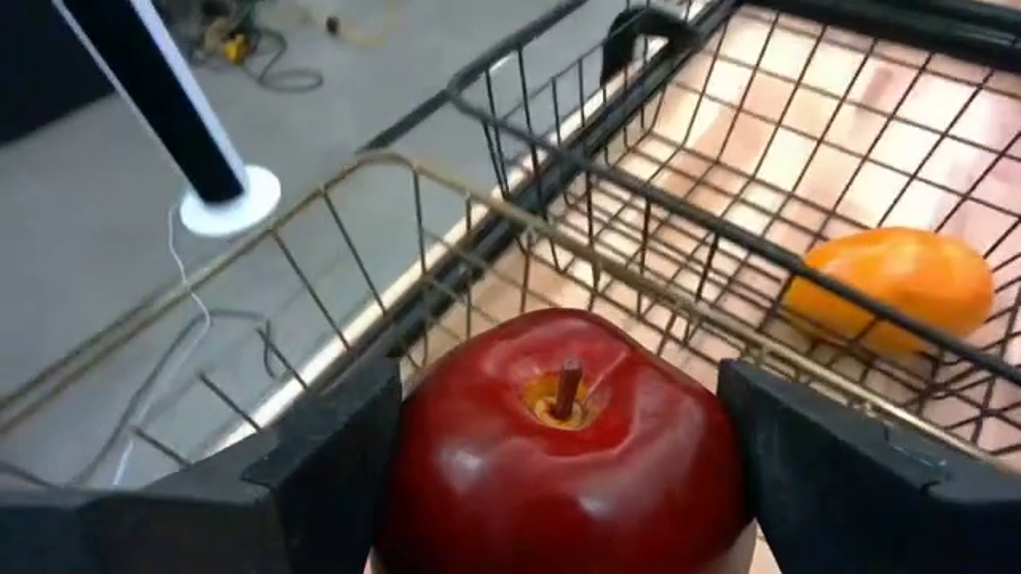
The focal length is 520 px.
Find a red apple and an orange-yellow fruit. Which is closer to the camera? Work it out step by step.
Red apple: at (568, 459), depth: about 7.9 cm
Orange-yellow fruit: at (913, 268), depth: about 23.8 cm
Compare the depths: 7.9 < 23.8
Answer: red apple
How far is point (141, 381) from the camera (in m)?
1.190
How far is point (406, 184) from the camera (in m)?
1.525
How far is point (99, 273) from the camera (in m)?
1.401
